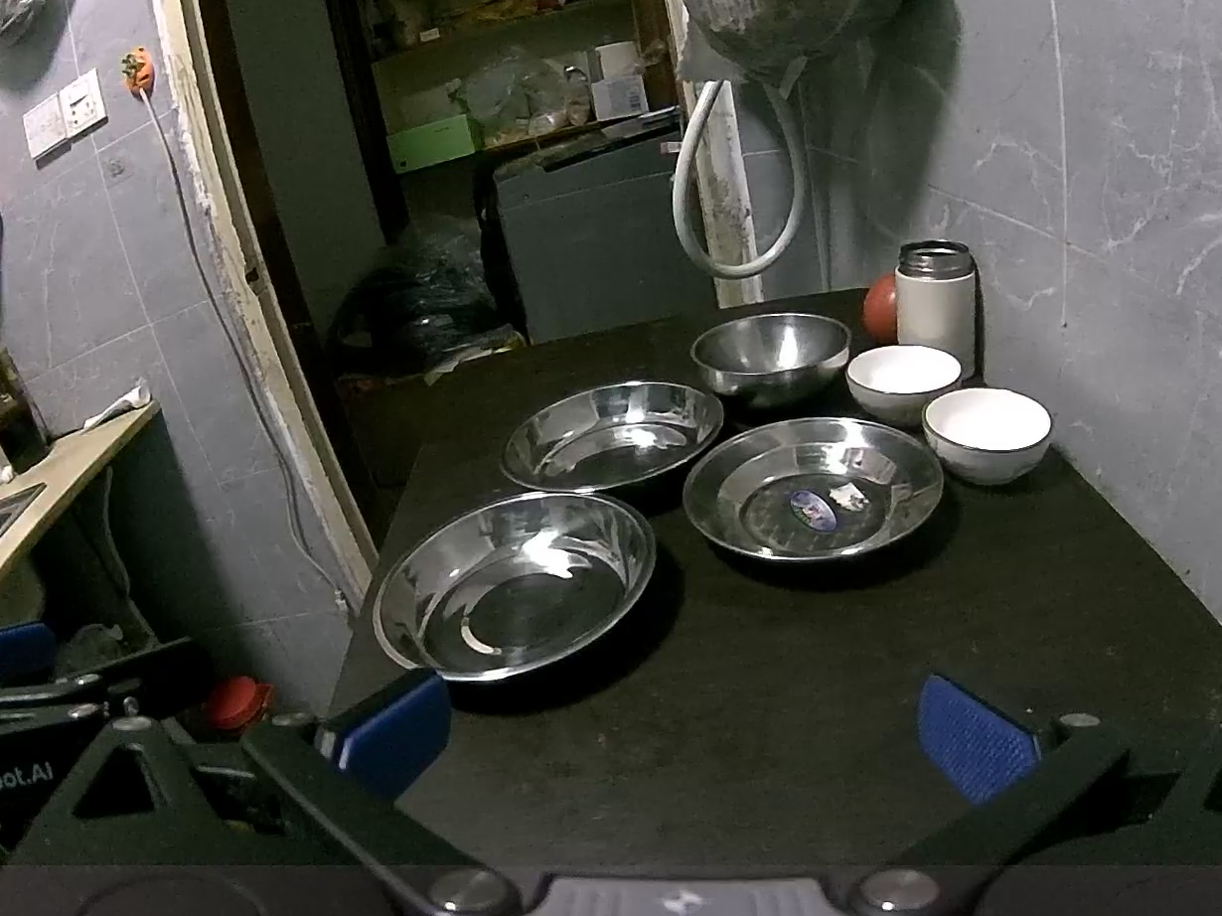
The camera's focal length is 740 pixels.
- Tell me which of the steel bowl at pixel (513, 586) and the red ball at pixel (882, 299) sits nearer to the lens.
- The steel bowl
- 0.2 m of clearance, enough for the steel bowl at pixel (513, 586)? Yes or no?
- Yes
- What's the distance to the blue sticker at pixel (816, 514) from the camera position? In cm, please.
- About 45.6 cm
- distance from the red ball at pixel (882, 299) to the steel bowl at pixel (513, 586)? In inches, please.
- About 15.9 in
